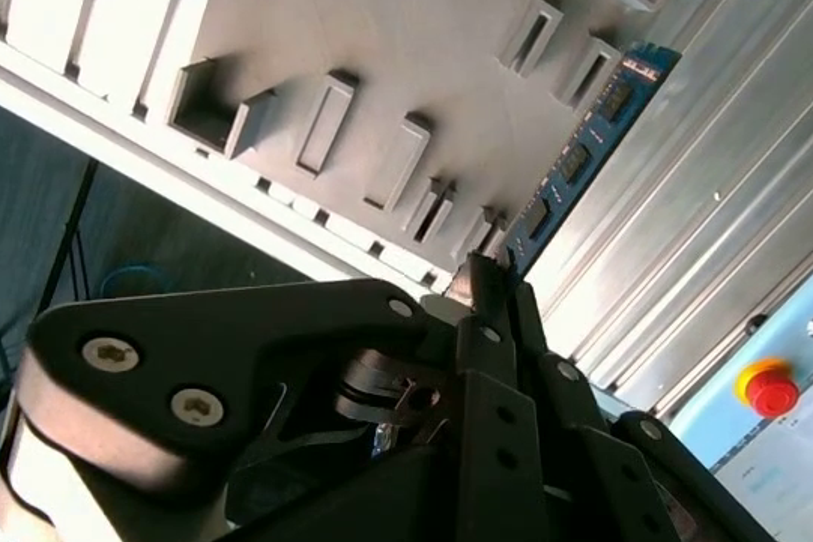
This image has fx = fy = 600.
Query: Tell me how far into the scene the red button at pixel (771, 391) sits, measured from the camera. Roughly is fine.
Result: 36 centimetres or so.
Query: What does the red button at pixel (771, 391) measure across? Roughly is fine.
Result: 3 centimetres
